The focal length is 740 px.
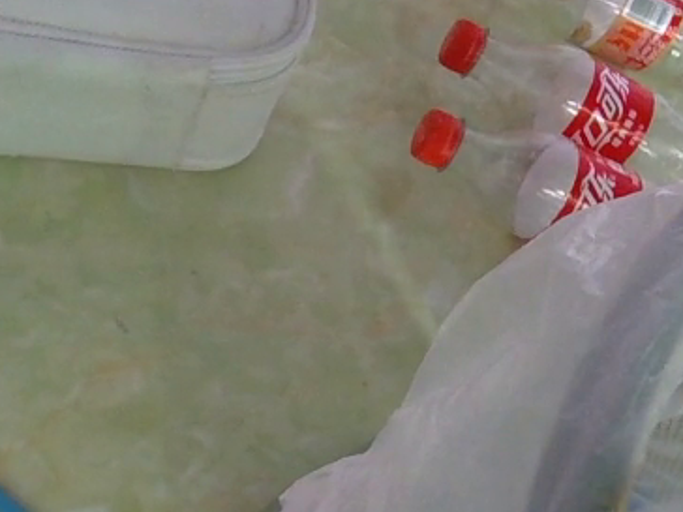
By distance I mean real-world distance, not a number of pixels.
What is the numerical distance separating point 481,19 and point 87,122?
29.9cm

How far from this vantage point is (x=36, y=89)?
30.8 centimetres

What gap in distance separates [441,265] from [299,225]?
0.286ft

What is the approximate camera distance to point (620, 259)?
0.10m

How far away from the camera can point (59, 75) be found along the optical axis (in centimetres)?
30.3

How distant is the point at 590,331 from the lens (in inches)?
3.65

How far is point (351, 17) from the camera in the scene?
18.63 inches

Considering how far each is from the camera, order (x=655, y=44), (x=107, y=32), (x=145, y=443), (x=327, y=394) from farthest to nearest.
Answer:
(x=655, y=44) > (x=327, y=394) > (x=145, y=443) > (x=107, y=32)

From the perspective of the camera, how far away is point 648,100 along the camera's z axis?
1.484 ft

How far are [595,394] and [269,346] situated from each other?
0.29m

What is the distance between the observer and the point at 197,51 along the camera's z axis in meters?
0.31

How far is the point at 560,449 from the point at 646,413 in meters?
0.01

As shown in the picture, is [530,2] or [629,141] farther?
[530,2]

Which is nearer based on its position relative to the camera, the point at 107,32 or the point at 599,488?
the point at 599,488

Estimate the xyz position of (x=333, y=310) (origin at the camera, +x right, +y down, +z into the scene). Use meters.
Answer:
(-0.004, 0.029, 0.388)

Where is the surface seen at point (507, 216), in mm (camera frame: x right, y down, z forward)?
(103, -24, 458)

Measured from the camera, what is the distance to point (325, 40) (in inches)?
18.02

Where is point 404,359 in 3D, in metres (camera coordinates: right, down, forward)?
(0.034, 0.055, 0.393)

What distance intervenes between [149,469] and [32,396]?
60mm

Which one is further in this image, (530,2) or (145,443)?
(530,2)

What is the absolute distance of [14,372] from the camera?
319mm

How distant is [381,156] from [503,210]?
8.5 centimetres

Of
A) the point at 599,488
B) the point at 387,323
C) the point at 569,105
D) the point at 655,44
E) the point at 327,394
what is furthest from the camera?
the point at 655,44
